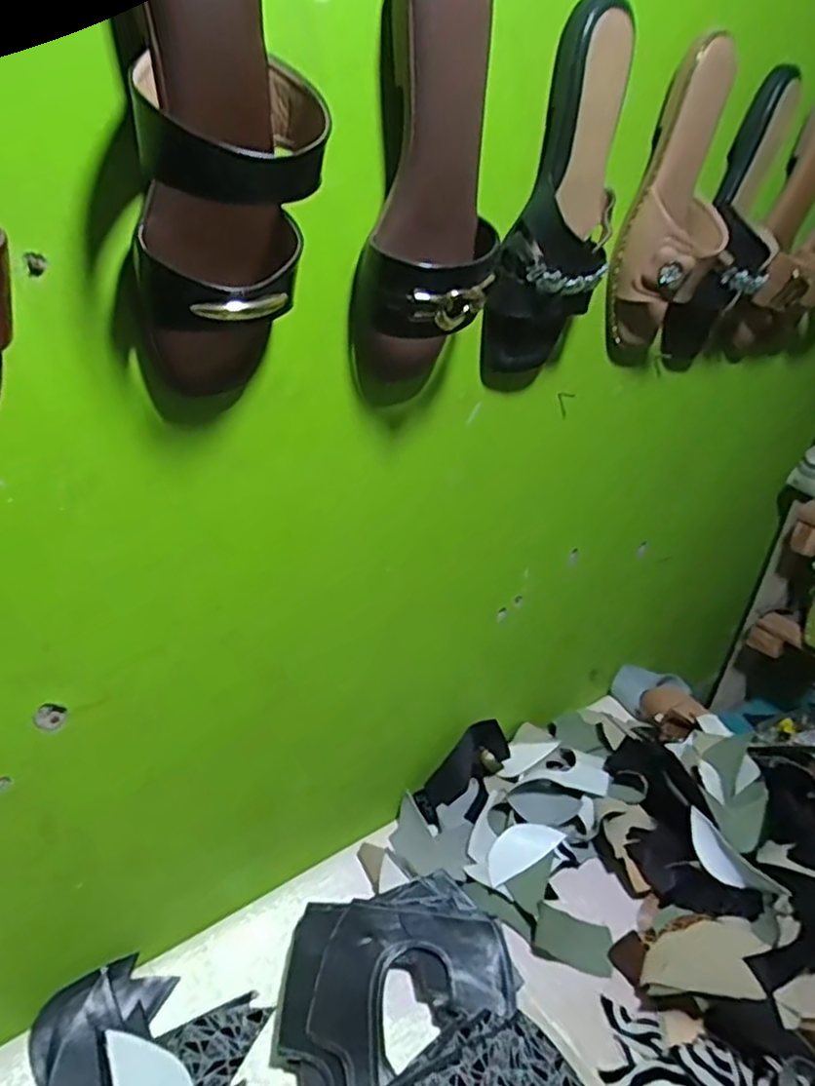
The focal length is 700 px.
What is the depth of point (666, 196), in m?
0.561
